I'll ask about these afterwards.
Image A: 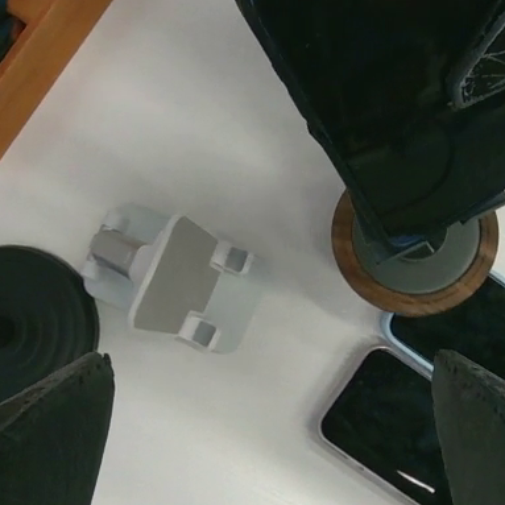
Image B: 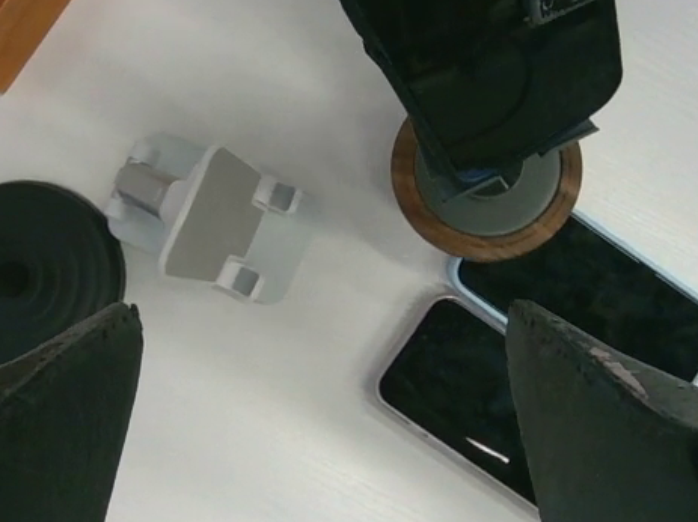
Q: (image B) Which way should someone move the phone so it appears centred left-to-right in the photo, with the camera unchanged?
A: left
